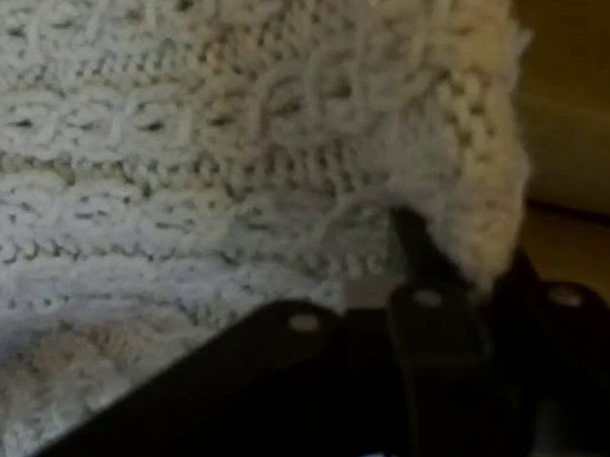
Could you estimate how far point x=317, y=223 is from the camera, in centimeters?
16.6 cm
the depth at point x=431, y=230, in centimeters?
15.1 cm
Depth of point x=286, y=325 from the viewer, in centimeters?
12.0 cm
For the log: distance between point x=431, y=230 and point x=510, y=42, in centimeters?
3.4 cm
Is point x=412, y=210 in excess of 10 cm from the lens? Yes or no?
Yes
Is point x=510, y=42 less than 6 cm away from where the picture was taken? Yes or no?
No
